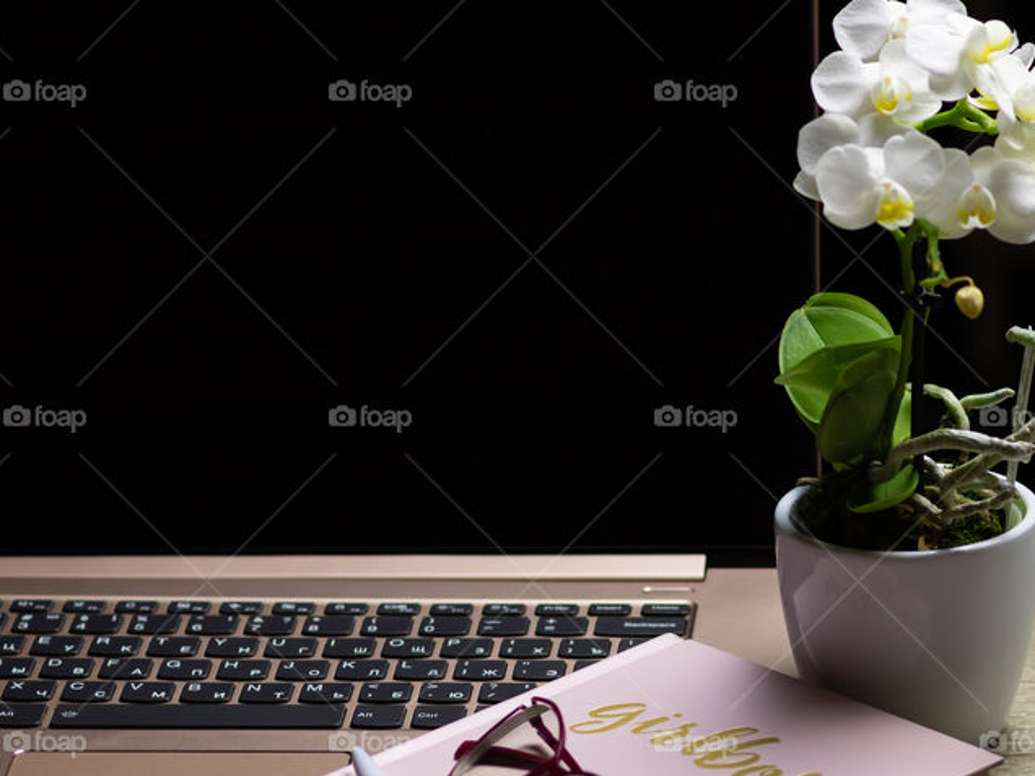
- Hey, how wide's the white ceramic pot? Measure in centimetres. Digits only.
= 8.1
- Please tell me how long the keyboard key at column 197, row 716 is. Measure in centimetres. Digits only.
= 9.4
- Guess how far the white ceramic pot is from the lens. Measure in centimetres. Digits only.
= 77.7
